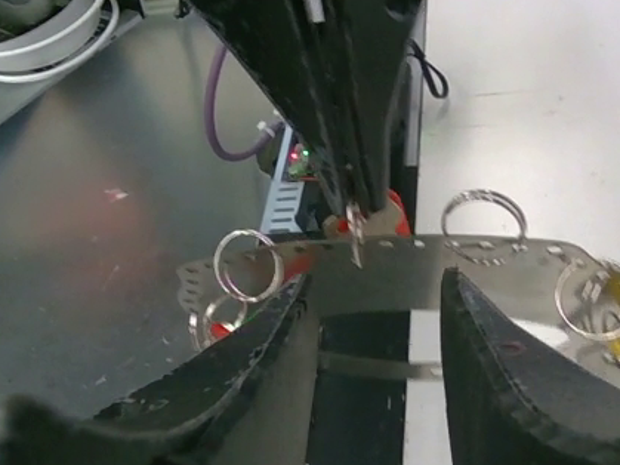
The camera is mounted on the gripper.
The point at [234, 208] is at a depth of 55.3 centimeters.
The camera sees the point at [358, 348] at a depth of 43.6 centimeters.
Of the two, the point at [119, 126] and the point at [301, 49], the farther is the point at [119, 126].
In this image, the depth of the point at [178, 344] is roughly 47.9 centimeters.
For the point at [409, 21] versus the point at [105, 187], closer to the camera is the point at [409, 21].
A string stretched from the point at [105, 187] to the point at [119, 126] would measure 8.6 centimeters.
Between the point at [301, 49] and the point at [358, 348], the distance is 32.7 centimeters.
